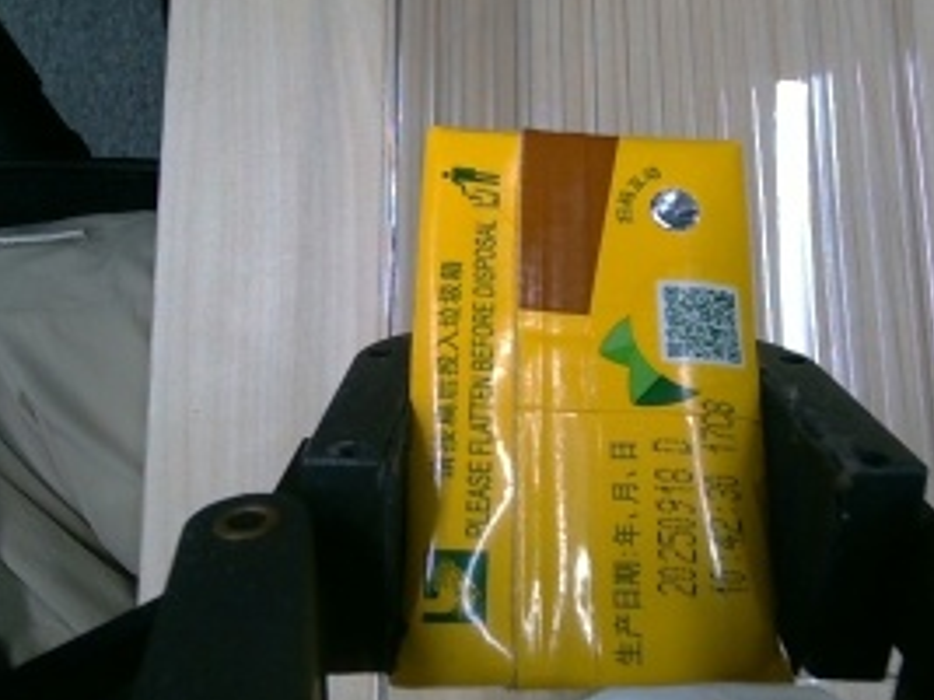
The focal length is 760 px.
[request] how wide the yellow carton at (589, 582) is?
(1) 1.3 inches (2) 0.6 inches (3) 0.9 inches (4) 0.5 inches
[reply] (1)
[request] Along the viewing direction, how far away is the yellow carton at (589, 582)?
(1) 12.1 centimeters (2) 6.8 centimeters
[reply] (2)
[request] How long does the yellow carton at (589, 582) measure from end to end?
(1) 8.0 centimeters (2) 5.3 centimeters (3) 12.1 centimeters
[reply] (2)
